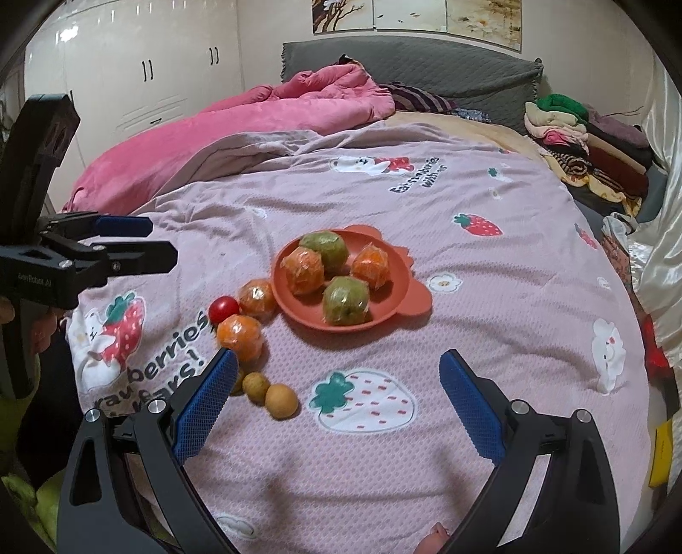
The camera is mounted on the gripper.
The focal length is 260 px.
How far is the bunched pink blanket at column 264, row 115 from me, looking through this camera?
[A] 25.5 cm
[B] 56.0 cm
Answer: [B]
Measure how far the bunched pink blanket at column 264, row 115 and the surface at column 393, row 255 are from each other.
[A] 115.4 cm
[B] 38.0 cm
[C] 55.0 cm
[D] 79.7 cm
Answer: [C]
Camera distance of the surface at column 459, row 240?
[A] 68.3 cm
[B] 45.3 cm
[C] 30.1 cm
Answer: [C]
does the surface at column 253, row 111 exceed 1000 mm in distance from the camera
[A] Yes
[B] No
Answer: [B]
